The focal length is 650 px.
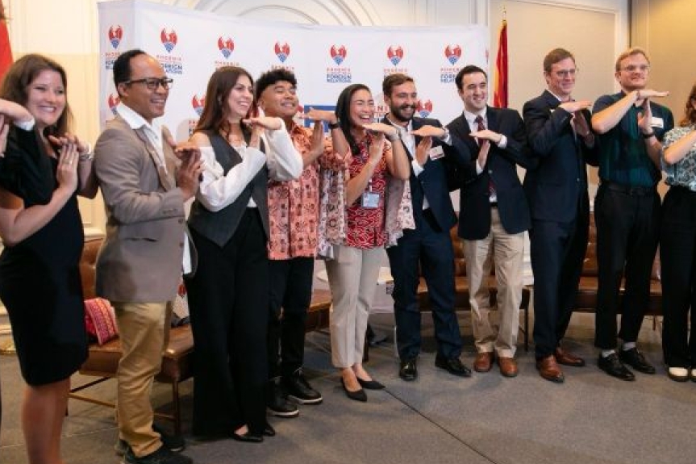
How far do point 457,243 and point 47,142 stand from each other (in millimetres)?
3144

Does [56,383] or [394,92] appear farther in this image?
[394,92]

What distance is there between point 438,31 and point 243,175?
3.48 meters

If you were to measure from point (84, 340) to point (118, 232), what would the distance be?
1.33ft

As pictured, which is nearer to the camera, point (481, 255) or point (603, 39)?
point (481, 255)

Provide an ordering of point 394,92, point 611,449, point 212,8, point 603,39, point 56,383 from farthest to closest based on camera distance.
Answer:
point 603,39 → point 212,8 → point 394,92 → point 611,449 → point 56,383

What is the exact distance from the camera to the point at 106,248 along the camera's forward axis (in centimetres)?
251

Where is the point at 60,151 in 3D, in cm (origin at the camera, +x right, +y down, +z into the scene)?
(-97, -28, 228)

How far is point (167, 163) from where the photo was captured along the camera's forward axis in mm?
2693

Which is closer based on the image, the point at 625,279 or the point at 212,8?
the point at 625,279

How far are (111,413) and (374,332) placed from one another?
1915 mm

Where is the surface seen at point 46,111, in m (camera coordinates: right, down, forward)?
(-1.00, -0.40, 2.21)

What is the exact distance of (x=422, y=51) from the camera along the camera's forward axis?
5.58 metres

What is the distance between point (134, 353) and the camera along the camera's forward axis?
2572 millimetres

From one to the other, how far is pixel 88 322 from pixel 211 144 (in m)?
1.07

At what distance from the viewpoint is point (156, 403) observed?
354cm

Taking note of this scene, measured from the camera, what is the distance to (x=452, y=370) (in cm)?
382

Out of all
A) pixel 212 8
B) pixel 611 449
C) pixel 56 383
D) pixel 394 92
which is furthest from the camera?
pixel 212 8

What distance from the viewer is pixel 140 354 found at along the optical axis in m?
2.58

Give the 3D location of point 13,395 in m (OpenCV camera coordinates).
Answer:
(-1.84, 0.90, 3.73)

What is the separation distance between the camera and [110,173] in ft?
7.95

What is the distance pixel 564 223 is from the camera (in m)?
3.67

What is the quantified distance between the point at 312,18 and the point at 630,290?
3567 millimetres
